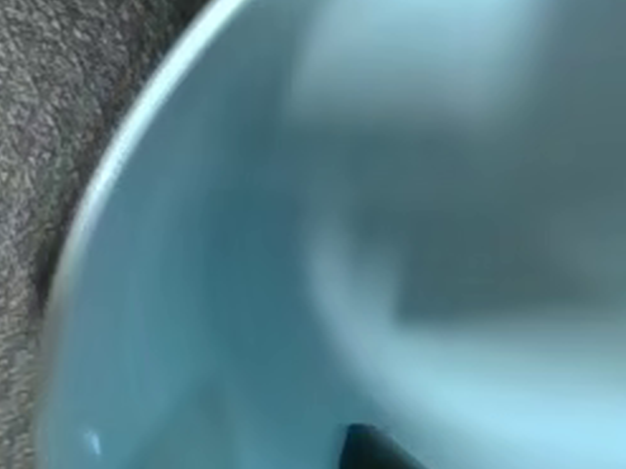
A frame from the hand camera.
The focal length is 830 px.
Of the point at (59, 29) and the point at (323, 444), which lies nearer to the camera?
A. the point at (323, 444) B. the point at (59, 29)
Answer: B.
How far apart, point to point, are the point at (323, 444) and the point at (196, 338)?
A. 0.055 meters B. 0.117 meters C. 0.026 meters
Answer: C.
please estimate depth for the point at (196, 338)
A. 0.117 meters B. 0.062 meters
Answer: A.
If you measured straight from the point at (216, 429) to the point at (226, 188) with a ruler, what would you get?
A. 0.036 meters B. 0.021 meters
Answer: A.
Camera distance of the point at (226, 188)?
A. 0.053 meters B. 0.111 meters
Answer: B.
